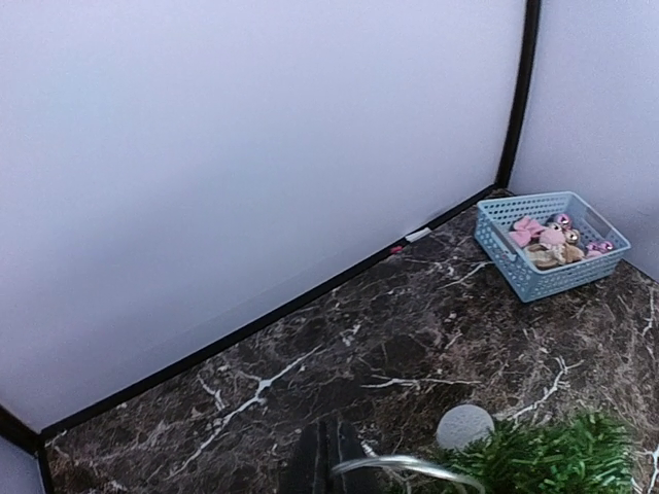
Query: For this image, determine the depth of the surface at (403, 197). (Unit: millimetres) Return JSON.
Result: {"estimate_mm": 653}
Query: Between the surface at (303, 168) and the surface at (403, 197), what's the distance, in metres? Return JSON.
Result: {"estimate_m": 0.251}
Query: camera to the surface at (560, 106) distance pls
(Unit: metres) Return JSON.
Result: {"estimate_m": 0.668}
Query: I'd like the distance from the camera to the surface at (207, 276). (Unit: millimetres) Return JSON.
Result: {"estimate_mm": 466}
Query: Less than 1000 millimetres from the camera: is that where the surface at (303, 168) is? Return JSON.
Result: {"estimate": true}
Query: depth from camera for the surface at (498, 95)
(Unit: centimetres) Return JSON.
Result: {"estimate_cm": 69.8}
